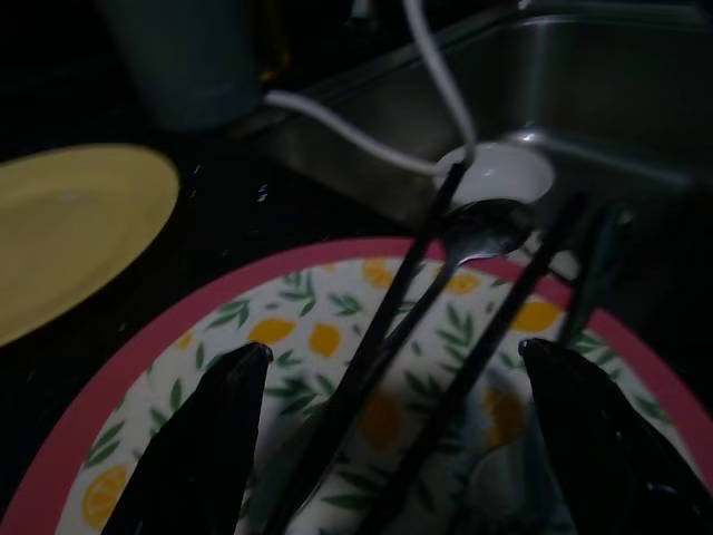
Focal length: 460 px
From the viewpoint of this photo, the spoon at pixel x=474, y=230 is twenty-two centimetres away.
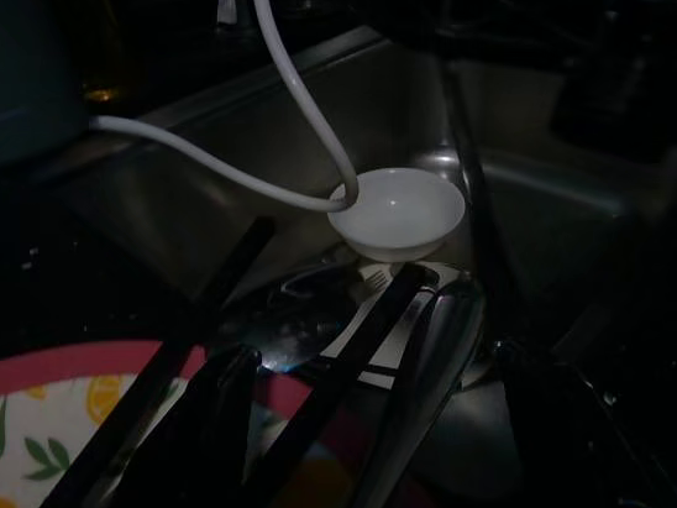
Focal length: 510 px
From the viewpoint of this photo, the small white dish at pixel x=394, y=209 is fifty-four centimetres away.
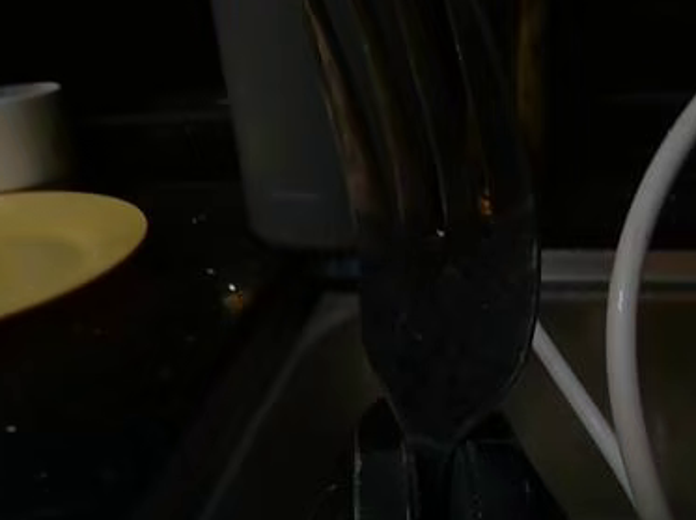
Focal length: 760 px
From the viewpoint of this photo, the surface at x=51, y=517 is twenty-two centimetres away.
